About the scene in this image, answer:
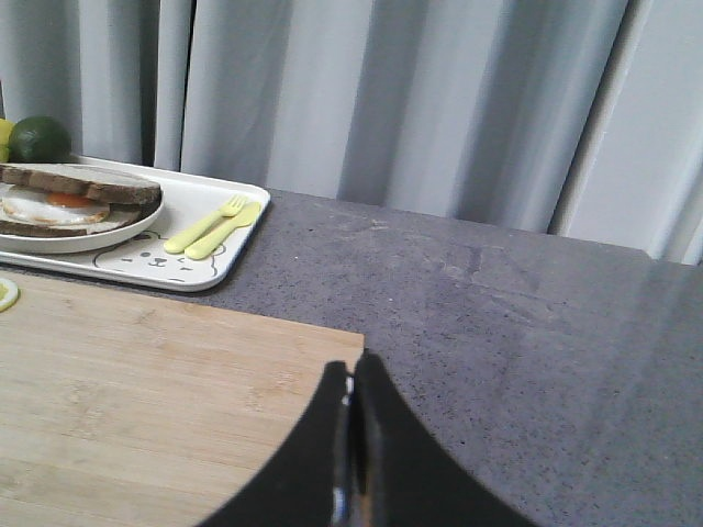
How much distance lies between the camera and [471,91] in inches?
27.67

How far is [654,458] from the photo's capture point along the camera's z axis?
390 mm

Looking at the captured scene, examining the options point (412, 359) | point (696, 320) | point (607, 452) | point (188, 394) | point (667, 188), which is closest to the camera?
point (188, 394)

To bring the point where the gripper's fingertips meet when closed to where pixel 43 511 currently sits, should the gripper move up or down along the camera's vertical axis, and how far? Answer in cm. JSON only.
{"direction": "down", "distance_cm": 9.9}

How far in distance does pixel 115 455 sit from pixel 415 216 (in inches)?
20.40

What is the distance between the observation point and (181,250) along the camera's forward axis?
55.1 centimetres

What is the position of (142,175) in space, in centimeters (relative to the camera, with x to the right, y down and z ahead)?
(-27.2, -10.0, 71.9)

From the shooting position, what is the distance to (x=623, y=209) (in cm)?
72.3

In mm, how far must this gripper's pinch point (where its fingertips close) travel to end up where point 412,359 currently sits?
347

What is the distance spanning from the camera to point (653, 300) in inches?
24.25

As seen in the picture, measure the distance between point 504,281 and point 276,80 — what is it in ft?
1.33

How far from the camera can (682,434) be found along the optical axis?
16.43 inches

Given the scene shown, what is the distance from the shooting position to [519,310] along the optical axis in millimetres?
553

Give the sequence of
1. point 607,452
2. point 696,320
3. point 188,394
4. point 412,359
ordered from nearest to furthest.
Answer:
point 188,394 < point 607,452 < point 412,359 < point 696,320

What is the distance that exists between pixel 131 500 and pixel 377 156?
562mm

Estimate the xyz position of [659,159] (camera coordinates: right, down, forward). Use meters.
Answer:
(0.393, -0.115, 0.689)

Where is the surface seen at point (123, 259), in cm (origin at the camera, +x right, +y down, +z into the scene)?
(-21.7, 0.8, 52.6)

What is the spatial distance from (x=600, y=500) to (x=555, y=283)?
304 millimetres

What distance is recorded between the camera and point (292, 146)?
0.77m

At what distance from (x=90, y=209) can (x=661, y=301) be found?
0.63 meters

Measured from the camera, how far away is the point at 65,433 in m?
0.32

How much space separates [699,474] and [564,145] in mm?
452

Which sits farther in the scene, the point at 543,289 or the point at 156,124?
the point at 156,124

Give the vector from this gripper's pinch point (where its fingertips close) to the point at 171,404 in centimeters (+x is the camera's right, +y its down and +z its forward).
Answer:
(-11.6, 6.7, 23.3)

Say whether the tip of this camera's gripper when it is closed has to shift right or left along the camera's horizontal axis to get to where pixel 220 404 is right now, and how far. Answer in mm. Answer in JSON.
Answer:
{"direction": "left", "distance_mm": 86}

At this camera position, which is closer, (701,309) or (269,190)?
(701,309)

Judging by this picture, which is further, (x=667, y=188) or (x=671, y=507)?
(x=667, y=188)
